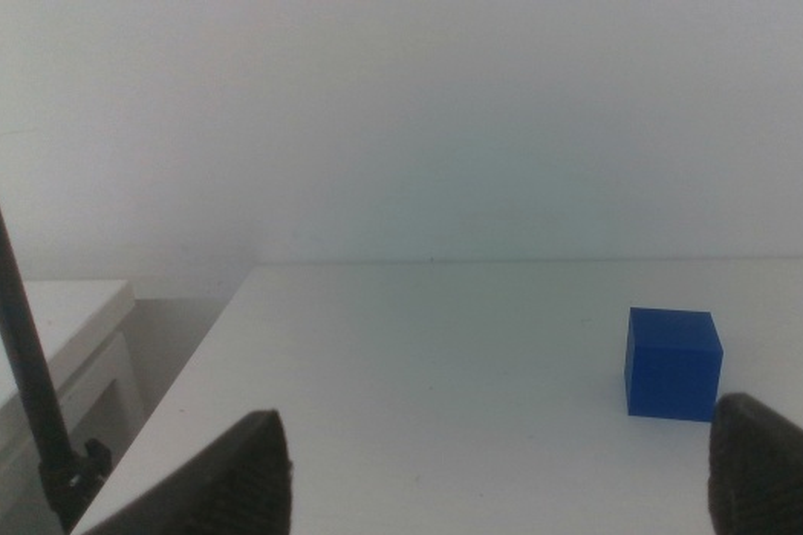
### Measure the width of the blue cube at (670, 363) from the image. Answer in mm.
54 millimeters

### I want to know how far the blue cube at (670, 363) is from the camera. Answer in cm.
41 centimeters

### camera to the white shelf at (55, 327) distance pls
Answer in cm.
54 centimeters

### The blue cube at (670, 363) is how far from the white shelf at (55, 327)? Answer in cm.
46 centimeters

